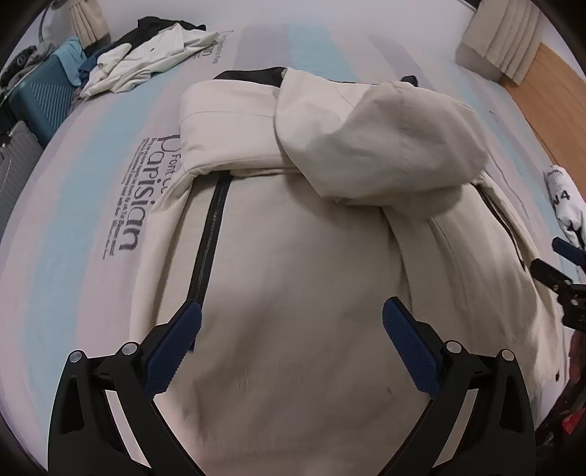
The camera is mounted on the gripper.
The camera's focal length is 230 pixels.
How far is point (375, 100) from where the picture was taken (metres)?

0.132 metres

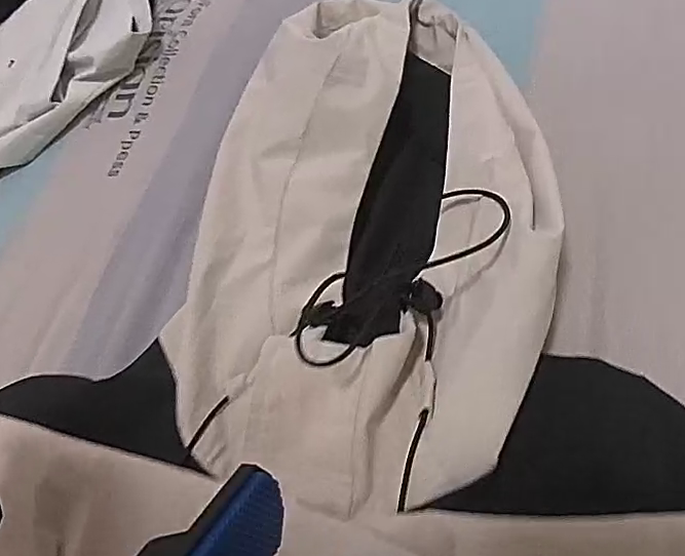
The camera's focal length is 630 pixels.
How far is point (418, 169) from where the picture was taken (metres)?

0.369 metres

